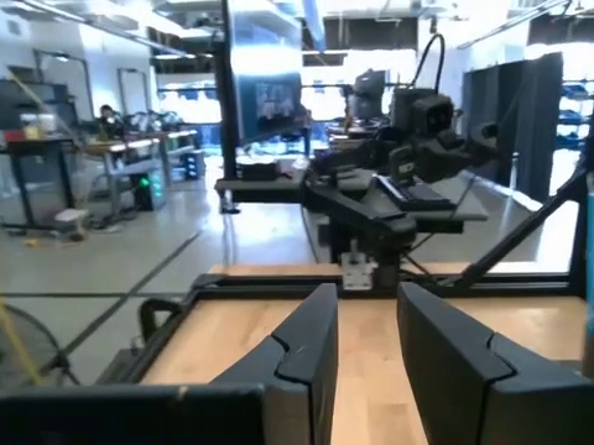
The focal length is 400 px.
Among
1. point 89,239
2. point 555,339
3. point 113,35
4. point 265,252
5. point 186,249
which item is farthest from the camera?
point 113,35

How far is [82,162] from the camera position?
4.871 meters

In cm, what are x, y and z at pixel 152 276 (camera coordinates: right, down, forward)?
(-112.0, 42.3, 321.9)

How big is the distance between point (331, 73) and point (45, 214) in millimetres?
3722

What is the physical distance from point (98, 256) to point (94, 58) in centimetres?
294.6

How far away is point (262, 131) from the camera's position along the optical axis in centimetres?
127.9

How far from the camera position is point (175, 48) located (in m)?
5.468

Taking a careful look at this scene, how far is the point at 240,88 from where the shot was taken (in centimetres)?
114.7

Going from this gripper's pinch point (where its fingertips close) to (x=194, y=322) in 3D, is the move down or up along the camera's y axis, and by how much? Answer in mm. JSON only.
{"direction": "down", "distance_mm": 151}

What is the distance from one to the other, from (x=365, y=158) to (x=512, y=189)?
4.799 m

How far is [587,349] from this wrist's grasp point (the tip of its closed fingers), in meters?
0.393

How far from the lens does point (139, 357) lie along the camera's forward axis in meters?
0.581

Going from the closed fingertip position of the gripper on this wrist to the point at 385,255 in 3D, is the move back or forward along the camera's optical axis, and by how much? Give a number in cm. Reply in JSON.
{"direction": "forward", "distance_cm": 63.8}

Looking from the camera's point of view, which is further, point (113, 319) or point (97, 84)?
point (97, 84)

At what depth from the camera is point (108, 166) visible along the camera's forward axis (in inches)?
189.37

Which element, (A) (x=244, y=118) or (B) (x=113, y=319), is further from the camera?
(B) (x=113, y=319)

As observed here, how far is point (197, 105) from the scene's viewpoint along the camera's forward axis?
5604mm

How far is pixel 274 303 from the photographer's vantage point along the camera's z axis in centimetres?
75.1

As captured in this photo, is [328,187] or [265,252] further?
[265,252]

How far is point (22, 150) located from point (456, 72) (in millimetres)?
5185

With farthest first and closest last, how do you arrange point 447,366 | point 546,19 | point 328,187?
point 546,19, point 328,187, point 447,366

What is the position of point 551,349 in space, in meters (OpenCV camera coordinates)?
(0.375, 0.187, 0.558)

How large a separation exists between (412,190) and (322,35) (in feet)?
14.394

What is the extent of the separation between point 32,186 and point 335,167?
4998mm

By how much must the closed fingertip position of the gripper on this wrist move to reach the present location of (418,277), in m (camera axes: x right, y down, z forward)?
(0.222, 0.088, 0.663)

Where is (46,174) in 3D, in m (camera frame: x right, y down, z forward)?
(-2.826, -0.539, 4.733)

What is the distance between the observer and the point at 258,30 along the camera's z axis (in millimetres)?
1254
